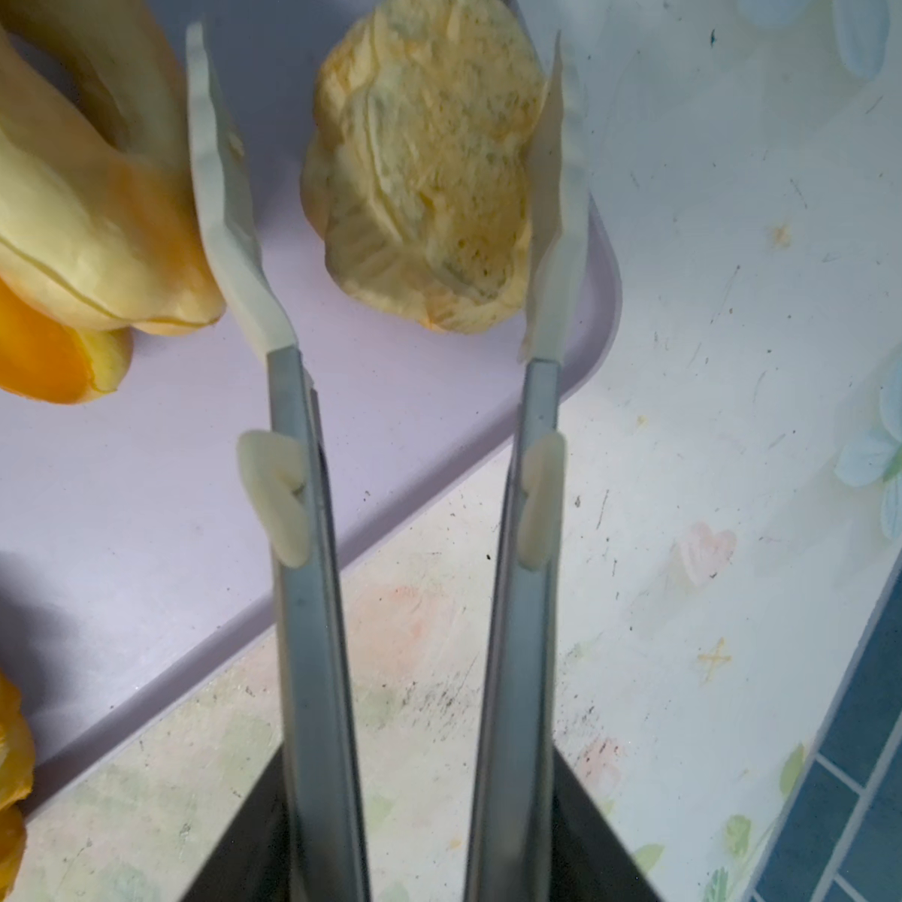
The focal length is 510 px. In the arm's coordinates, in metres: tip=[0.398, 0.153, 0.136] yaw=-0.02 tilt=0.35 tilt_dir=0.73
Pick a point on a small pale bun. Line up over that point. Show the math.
Small pale bun: pixel (428, 171)
Going straight down, the gripper lands at: (325, 535)
Gap right in the picture ≈ 0.020 m
Gap up in the picture ≈ 0.108 m
Picture right, in the arm's axes = (cos(yaw), sin(yaw)) = (cos(-0.02), sin(-0.02)) = (1.000, -0.020)
Picture up, in the arm's axes = (-sin(yaw), cos(yaw)) = (0.020, 1.000)
Move = gap right × picture right + gap up × picture up = 0.020 × (1.000, -0.020) + 0.108 × (0.020, 1.000) = (0.022, 0.108) m
Target = tip + move = (0.398, 0.153) + (0.022, 0.108) = (0.420, 0.261) m
Distance to move = √(0.022² + 0.108²) = 0.110 m
Already lined up (within 0.02 m)? 0.110 ≥ 0.02, so no
